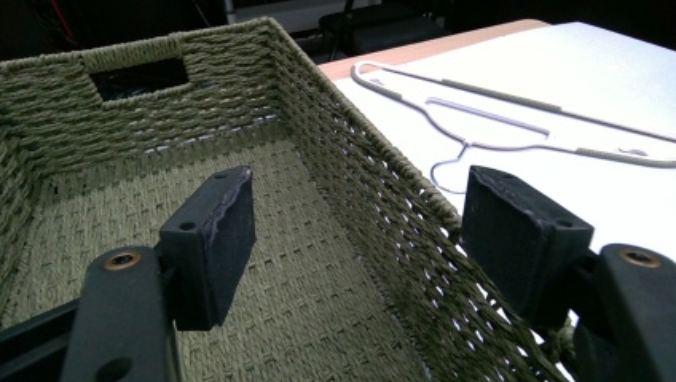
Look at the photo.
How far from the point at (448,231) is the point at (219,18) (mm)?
about 1857mm
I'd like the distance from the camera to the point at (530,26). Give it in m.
about 0.659m
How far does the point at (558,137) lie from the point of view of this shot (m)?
about 0.388m
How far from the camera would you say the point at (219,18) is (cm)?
about 167.6cm
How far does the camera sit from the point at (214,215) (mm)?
about 81mm
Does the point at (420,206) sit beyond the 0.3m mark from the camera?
no
